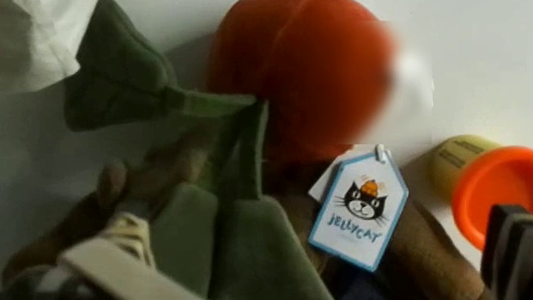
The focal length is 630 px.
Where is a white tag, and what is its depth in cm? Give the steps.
Position in the image: (360, 207)
Opposite edges: (335, 258), (383, 147)
Size in the image = sqrt((383 - 335)**2 + (258 - 147)**2) = 121 px
Actual size ~ 5.6 cm
Distance = focal length * actual size / size in the image = 630 * 5.6 / 121 = 29.2 cm
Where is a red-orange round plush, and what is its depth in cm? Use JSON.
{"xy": [299, 55], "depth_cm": 25.4}
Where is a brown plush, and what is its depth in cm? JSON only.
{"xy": [433, 253], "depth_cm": 29.5}
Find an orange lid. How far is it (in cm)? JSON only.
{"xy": [516, 189], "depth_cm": 28.6}
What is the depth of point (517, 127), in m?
0.319
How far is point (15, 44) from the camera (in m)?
0.211
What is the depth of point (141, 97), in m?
0.261
